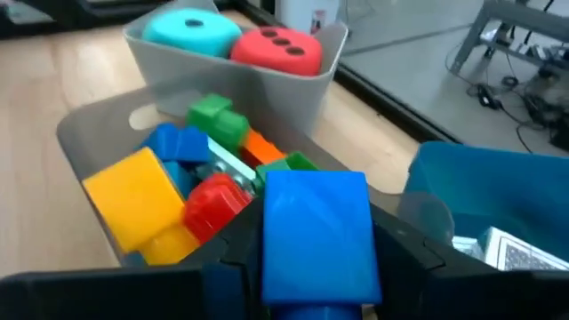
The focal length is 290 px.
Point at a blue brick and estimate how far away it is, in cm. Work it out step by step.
Location: (318, 247)
Edge pixels: (263, 238), (372, 238)
Size in the image = 372 - 263 = 109 px
Actual size ≈ 3.0 cm
Distance = focal length * actual size / size in the image = 290 * 3.0 / 109 = 8.0 cm
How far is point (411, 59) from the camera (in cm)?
243.7
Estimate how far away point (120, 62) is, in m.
0.373
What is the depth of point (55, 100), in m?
0.307
